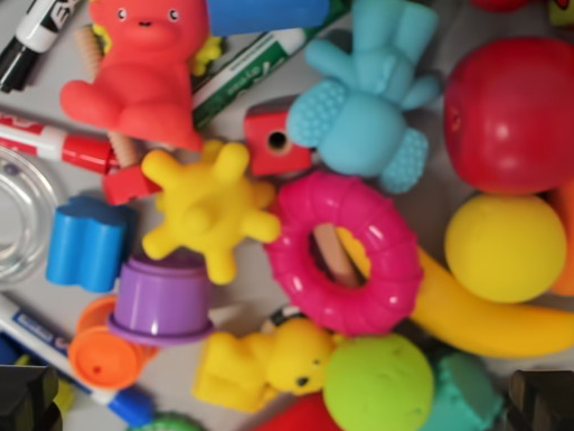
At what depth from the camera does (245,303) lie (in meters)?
0.353

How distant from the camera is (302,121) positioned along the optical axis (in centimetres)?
27.4

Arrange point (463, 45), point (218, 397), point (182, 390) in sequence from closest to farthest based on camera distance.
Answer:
point (463, 45), point (218, 397), point (182, 390)

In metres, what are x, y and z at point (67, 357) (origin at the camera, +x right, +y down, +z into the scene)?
(-0.133, 0.086, 0.348)

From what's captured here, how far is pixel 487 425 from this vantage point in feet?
1.063

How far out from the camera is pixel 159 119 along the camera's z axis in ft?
0.852

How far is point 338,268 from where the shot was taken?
32.6 centimetres

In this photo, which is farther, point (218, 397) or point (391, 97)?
point (218, 397)

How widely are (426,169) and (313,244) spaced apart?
0.258ft

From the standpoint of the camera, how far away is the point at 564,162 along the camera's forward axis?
10.12 inches

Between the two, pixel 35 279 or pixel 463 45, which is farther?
pixel 35 279

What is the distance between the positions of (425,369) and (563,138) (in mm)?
138

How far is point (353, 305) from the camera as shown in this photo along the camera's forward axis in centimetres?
30.5

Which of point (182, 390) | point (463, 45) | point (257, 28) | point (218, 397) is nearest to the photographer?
point (257, 28)

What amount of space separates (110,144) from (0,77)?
60 mm

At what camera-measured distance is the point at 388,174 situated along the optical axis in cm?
28.9

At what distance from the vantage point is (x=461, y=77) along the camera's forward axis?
27.2 centimetres

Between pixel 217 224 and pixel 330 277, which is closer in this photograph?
pixel 217 224

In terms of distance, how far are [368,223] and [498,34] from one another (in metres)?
0.123

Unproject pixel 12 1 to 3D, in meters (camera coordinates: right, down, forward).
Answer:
(-0.137, -0.107, 0.295)

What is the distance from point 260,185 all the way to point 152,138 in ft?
0.217

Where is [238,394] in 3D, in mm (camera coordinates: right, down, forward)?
(-29, 107, 336)

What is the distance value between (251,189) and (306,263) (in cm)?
5.6
